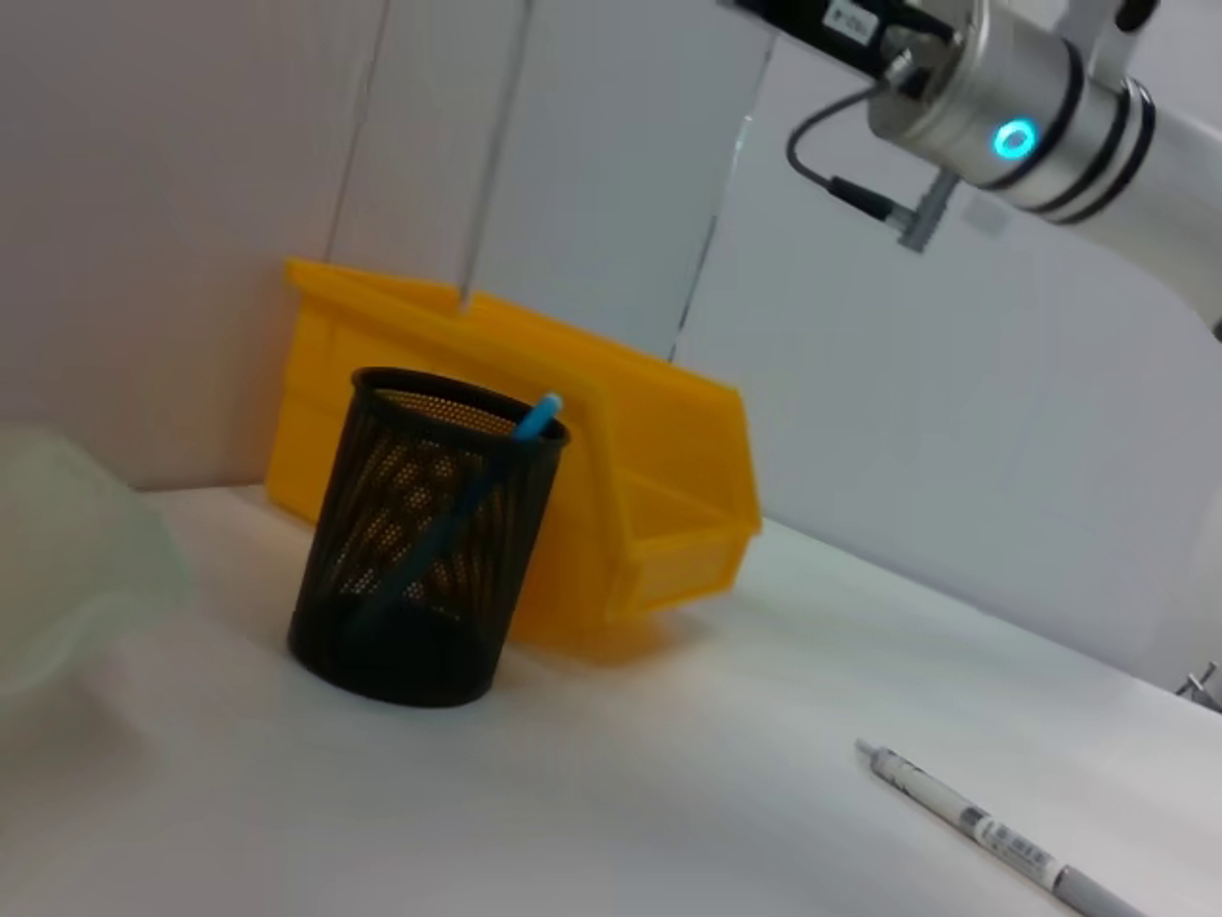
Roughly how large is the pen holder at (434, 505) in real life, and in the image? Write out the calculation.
Real size ≈ 12.9 cm
Edge pixels: (387, 699), (467, 384)
Size in the image = √((467 - 387)² + (699 - 384)²) = 325 px
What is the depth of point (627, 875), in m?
0.354
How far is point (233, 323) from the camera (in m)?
0.557
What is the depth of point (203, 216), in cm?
52.0
